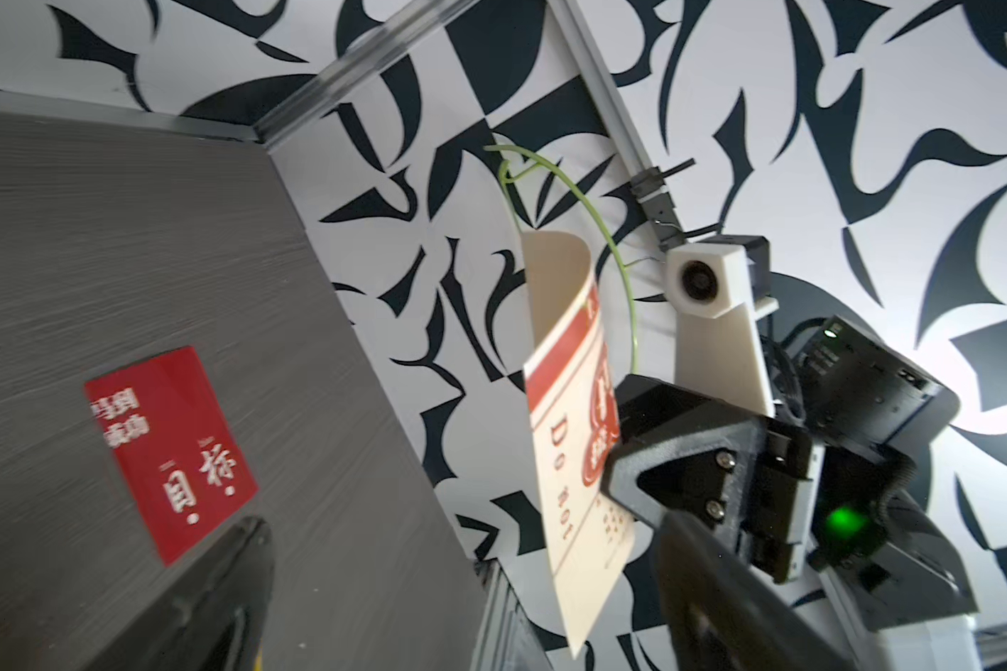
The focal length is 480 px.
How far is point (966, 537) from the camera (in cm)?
60.2
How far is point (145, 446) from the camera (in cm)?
37.5
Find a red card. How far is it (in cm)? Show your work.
Location: (167, 434)
Edges: (124, 475), (228, 428)
Span in the image = √((228 - 124)² + (475 - 428)²) = 114 px
Physical span ≈ 9.0 cm
Distance = focal length × physical span / span in the image = 480 × 9.0 / 114 = 37.9 cm
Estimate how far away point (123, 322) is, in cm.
40.3
